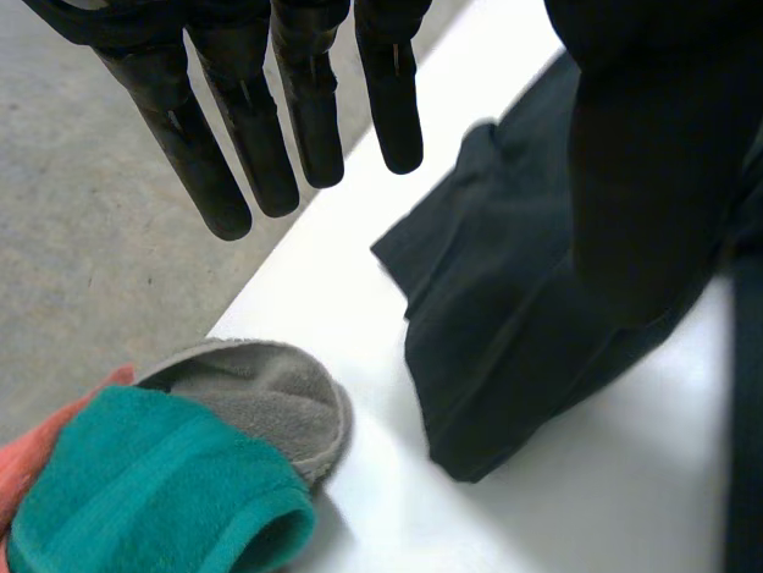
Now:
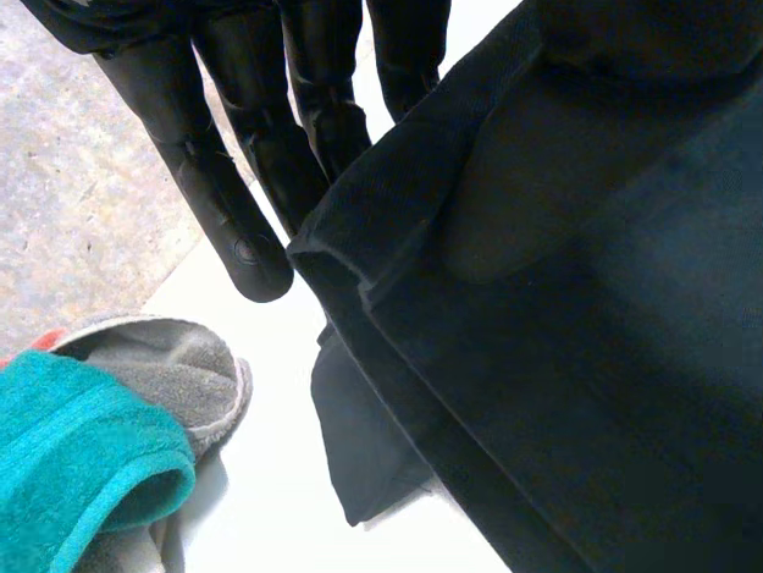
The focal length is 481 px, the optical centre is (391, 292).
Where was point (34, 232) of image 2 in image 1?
[98, 268]
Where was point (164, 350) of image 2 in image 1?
[248, 378]
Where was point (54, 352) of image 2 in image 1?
[138, 386]
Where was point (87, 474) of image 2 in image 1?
[200, 519]
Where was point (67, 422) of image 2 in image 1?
[167, 460]
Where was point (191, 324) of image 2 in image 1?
[279, 347]
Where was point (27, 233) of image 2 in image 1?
[91, 270]
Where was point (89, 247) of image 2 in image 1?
[150, 280]
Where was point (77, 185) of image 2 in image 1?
[137, 218]
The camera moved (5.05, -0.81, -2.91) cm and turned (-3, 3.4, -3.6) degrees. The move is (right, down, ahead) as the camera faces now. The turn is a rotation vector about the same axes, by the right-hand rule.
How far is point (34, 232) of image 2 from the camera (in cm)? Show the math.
Same point in image 1: (98, 268)
Lens distortion: small
Corrected for the turn = (98, 268) rotated by (3, -3.4, 3.6) degrees = (59, 221)
Shift in x = 59 - 34 = 25 px
Pixels from centre = 59 - 391 = -332 px
Depth = (focal length · move right - pixels from centre · move ahead) / shift = (481 · 5.05 - (-332) · (-2.91)) / 25 = (2429.05 - 966.12) / 25 = 1462.93 / 25 = 58.5 cm
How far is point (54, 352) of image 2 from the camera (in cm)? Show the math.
Same point in image 1: (138, 386)
Lens distortion: small
Corrected for the turn = (138, 386) rotated by (3, -3.4, 3.6) degrees = (98, 346)
Shift in x = 98 - 54 = 44 px
Pixels from centre = 98 - 391 = -293 px
Depth = (focal length · move right - pixels from centre · move ahead) / shift = (481 · 5.05 - (-293) · (-2.91)) / 44 = (2429.05 - 852.63) / 44 = 1576.42 / 44 = 35.8 cm
